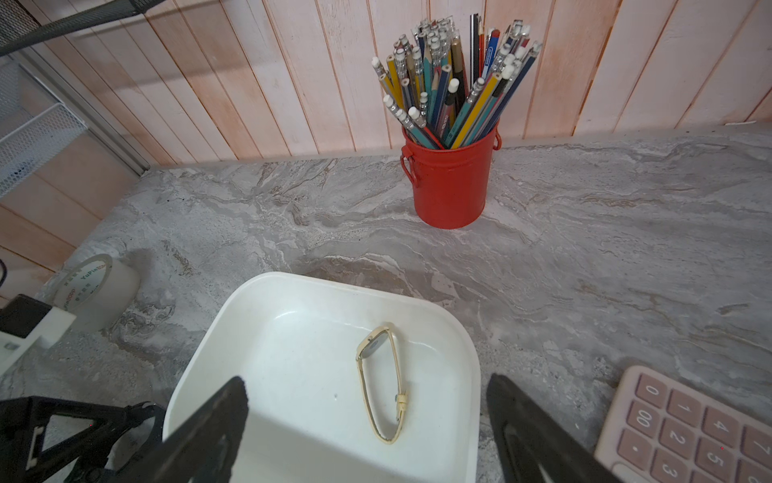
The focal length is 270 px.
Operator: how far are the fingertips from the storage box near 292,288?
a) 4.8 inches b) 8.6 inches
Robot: b)
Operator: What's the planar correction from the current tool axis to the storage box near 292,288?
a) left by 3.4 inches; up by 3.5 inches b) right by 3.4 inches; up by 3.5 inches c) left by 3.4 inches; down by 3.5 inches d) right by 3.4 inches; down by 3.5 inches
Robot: c)
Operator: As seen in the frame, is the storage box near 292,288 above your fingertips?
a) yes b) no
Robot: a)
